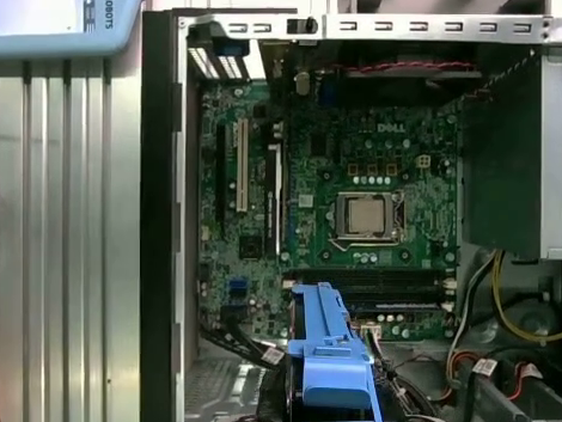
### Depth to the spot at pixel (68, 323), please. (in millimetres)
476 millimetres.

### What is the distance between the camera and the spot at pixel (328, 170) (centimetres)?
44.7 centimetres.

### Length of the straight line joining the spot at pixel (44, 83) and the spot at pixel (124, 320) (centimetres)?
24.9 centimetres.

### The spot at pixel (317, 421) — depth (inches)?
4.9 inches.

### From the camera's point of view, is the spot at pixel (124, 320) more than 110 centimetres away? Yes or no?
No.

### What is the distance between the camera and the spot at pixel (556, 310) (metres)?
0.449 metres.

